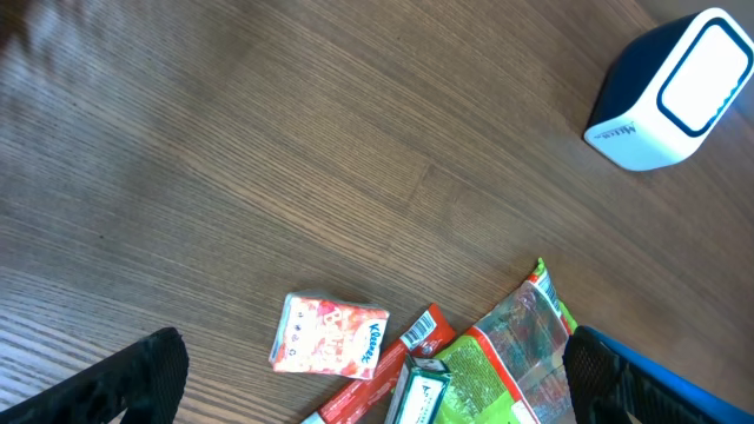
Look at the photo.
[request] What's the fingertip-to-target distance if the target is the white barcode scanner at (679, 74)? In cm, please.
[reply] 37.6 centimetres
